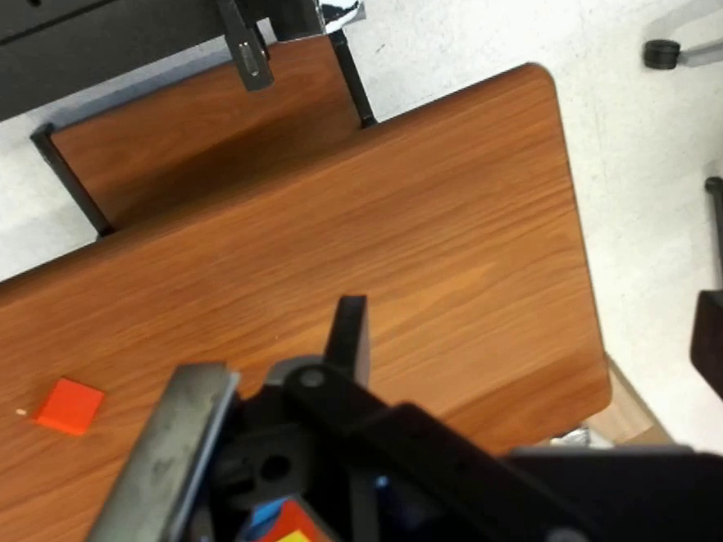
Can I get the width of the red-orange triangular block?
Maybe 3.0 cm.

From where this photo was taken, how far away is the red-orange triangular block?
The depth is 37.8 cm.

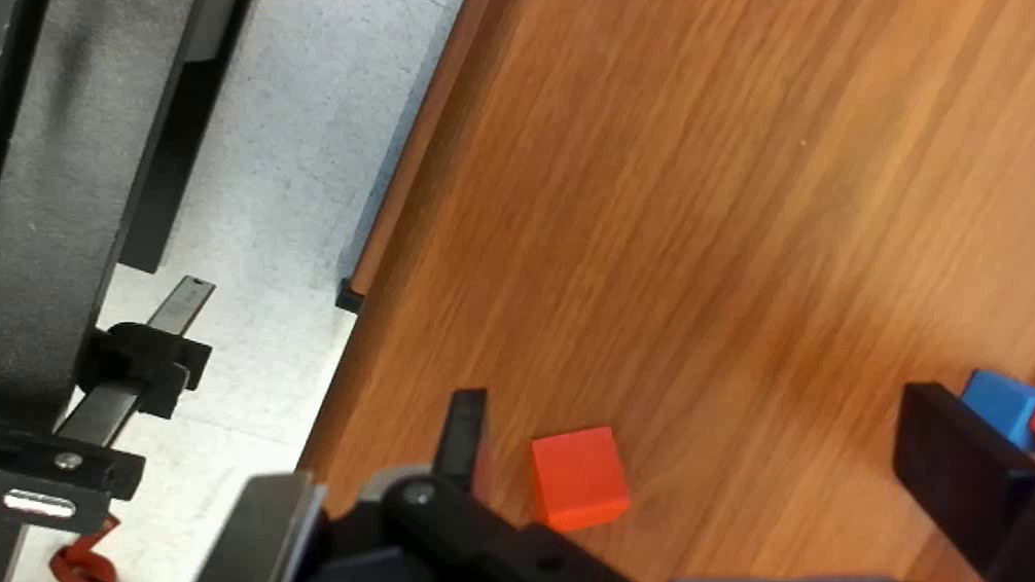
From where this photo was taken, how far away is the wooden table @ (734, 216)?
The depth is 25.0 cm.

